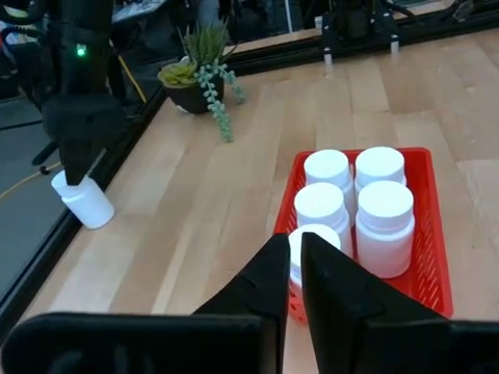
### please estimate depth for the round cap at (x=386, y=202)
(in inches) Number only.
8.8

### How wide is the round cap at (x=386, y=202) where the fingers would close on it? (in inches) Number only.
1.3

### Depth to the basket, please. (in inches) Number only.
9.4

